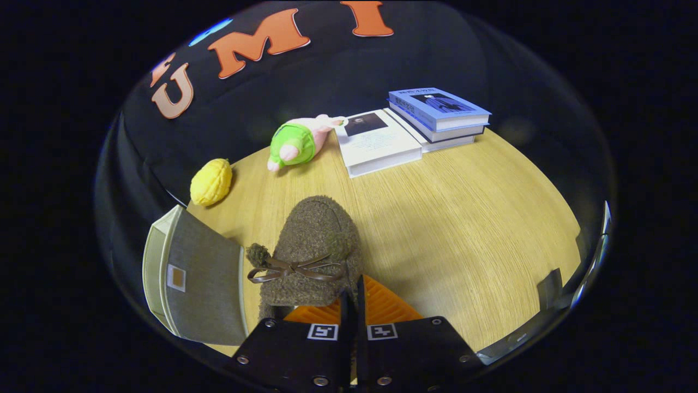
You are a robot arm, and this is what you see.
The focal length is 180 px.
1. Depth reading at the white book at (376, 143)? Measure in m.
~0.369 metres
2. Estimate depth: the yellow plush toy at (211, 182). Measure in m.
~0.395 metres
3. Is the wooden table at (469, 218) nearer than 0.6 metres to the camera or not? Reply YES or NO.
YES
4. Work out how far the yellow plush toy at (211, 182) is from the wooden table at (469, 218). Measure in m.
~0.627 metres
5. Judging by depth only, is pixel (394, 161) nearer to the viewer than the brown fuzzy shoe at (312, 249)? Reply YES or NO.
NO
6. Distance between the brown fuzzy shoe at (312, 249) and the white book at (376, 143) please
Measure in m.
~0.314 metres
